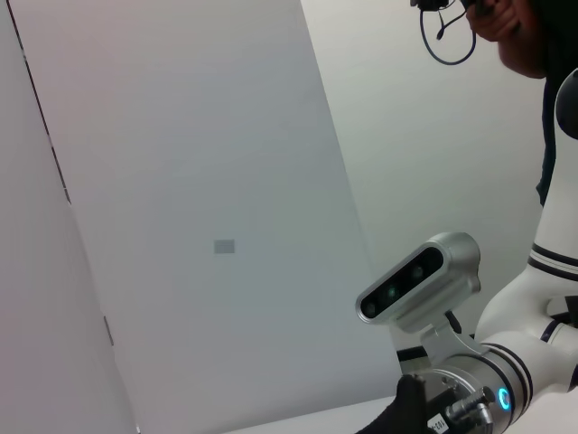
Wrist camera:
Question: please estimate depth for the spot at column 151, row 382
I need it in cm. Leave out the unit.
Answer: 82.1

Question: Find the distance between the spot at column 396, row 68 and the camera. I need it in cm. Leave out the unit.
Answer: 228.2

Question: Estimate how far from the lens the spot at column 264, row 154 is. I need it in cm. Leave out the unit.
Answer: 78.8

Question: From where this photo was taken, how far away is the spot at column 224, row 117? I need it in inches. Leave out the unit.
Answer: 31.0

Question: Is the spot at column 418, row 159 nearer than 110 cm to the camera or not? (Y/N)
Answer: N

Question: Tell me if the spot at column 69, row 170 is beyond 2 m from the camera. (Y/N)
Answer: N

